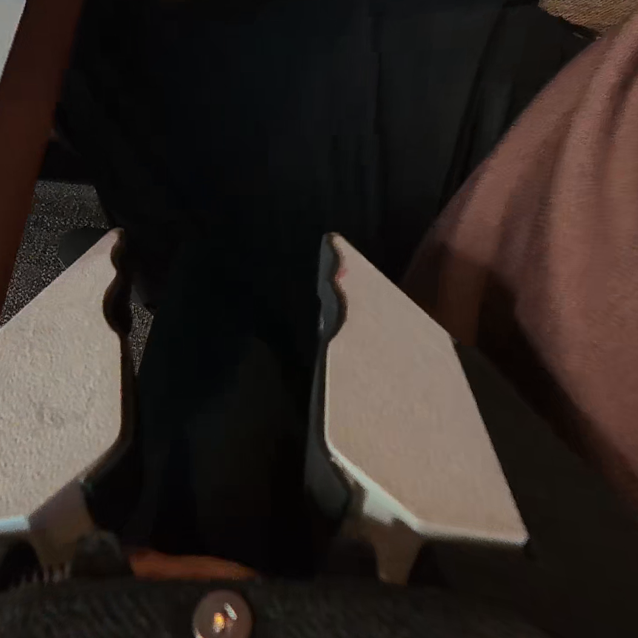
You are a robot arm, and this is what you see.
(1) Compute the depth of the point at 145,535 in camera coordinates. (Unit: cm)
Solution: 18.1
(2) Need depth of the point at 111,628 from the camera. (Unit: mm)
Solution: 49
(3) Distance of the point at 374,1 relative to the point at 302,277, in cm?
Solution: 14.5
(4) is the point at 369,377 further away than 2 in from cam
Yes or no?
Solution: yes
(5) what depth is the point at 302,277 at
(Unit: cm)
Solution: 21.6
